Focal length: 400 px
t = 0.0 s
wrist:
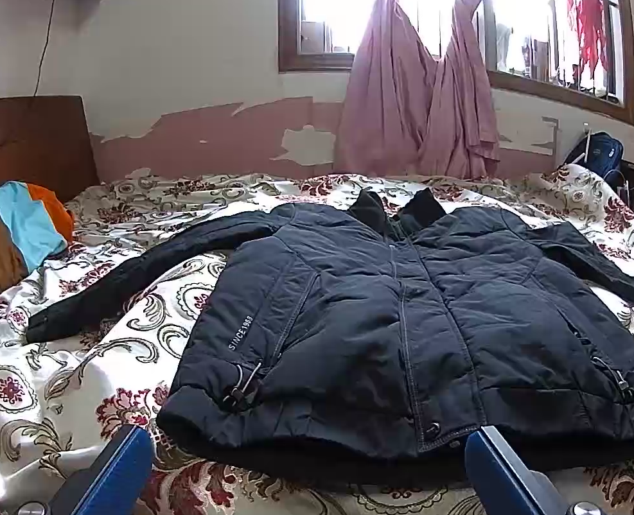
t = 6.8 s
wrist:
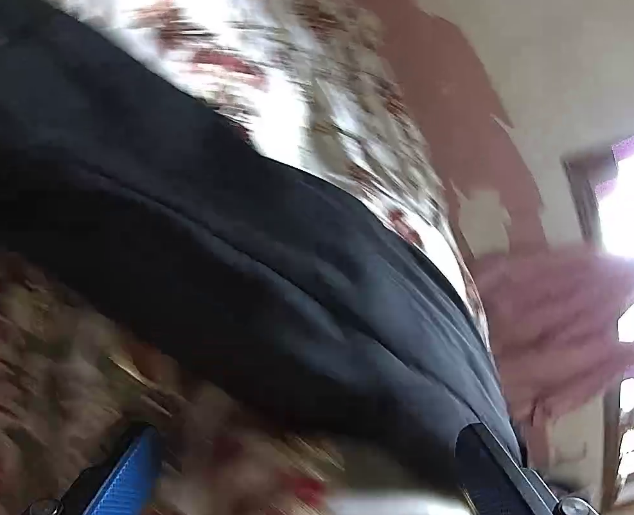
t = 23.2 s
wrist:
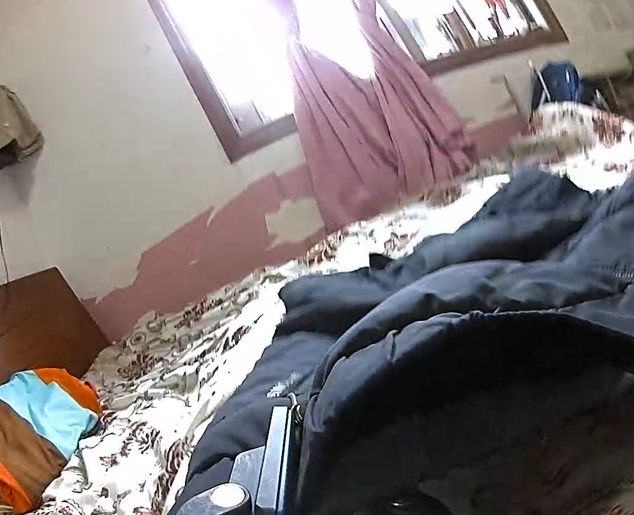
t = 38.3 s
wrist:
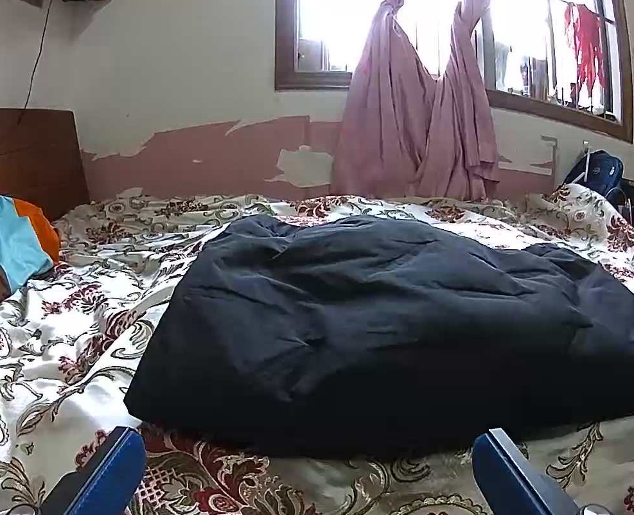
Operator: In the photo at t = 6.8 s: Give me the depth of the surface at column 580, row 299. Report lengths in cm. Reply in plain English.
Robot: Roughly 110.7 cm from the viewpoint.
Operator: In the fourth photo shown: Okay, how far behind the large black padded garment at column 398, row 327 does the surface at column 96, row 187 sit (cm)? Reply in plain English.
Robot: By about 126.1 cm.
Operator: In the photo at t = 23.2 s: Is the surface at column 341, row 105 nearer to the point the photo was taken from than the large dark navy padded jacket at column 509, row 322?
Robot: no
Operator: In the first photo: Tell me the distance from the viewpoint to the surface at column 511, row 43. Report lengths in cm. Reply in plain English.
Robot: The surface at column 511, row 43 sits about 146.1 cm away.
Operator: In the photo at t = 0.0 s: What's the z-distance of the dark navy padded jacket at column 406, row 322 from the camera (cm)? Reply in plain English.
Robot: Estimated at 25.6 cm.
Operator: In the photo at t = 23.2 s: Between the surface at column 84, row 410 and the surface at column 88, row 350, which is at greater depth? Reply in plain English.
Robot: It's the surface at column 88, row 350.
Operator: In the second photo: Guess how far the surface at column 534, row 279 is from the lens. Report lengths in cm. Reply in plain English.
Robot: 116.3 cm.
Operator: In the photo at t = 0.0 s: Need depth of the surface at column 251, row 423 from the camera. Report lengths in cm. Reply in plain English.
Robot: 19.2 cm from the camera.
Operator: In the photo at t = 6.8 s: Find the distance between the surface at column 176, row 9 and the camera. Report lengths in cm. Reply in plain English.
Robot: It's about 27.1 cm away.
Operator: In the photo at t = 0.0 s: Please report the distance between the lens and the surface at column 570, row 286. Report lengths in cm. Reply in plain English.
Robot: Maybe 30.9 cm.
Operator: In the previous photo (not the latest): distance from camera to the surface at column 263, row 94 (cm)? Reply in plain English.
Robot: Roughly 153.2 cm from the viewpoint.
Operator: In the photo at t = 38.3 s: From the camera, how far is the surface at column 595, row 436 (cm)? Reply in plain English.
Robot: It's about 26.2 cm away.
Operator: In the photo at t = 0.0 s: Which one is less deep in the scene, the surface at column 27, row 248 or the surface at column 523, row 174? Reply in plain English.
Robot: Closer: the surface at column 27, row 248
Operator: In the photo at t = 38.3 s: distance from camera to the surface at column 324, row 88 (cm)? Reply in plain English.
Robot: Roughly 148.8 cm.
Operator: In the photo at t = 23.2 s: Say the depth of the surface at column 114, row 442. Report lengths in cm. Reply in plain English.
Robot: Estimated at 64.7 cm.
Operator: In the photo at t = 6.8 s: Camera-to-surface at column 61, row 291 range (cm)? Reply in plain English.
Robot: Maybe 10.6 cm.
